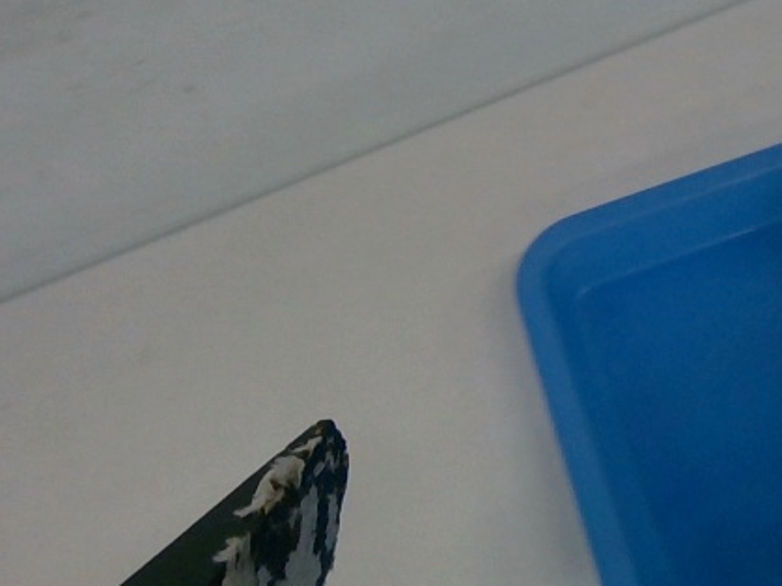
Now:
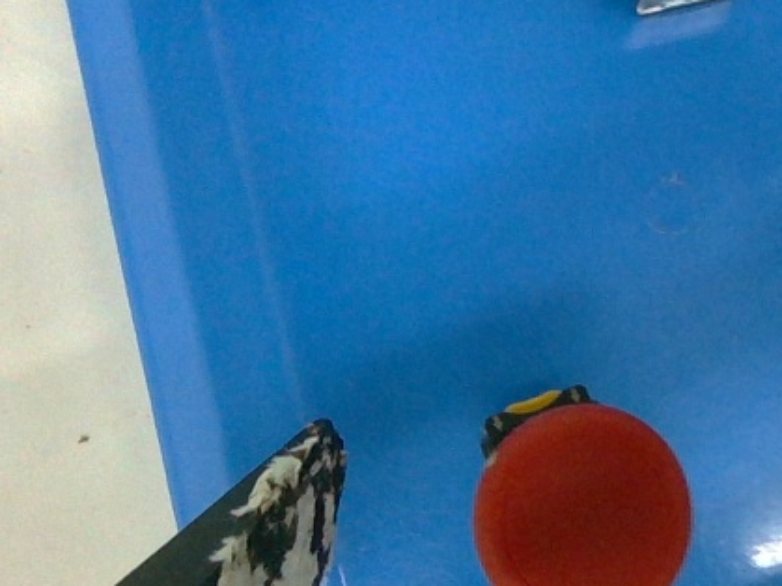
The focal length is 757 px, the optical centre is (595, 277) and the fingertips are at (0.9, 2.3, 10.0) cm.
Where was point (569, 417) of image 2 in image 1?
out of view
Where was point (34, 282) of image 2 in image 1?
[492, 486]
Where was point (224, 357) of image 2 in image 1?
[626, 518]
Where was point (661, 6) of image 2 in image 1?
out of view
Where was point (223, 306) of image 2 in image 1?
[619, 487]
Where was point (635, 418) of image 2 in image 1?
out of view
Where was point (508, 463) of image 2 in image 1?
out of view
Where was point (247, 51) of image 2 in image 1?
[604, 341]
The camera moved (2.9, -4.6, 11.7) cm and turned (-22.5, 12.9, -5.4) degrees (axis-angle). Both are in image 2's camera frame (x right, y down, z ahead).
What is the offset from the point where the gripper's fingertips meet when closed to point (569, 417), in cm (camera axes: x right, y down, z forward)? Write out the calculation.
Match in image 1: out of view, so can't triangulate
Depth by eye ≈ 13.2 cm
Right of the camera = (x - centre x) × depth / focal length = (569 - 595) × 13.2 / 757 = -0.5 cm
Down from the camera = (y - centre y) × depth / focal length = (417 - 277) × 13.2 / 757 = 2.4 cm
Offset = (right, down, depth) - fingertips = (-0.5, 2.4, 13.2) - (0.9, 2.3, 10.0) = (-1.4, 0.1, 3.2) cm
Between the fingers? no
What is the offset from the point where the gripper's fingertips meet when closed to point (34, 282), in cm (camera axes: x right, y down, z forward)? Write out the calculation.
Match in image 1: (492, 486)
Lens distortion: small
Corrected for the turn = (492, 486) rotated by (22.5, -12.9, 5.4) degrees = (307, 166)
Disparity in x = 307 - 34 = 273 px
Pixels from centre = 307 - 595 = -288 px
Depth = (focal length × move right - pixels from centre × move ahead) / disparity = (757 × 2.9 - (-288) × 11.7) / 273 = (2195.3 - (-3369.6)) / 273 = 5564.9 / 273 = 20.4 cm
Right of the camera ≈ -15.3 cm
Down from the camera ≈ 0.1 cm
Offset = (right, down, depth) - fingertips = (-15.3, 0.1, 20.4) - (0.9, 2.3, 10.0) = (-16.2, -2.2, 10.4) cm
Between the fingers? no
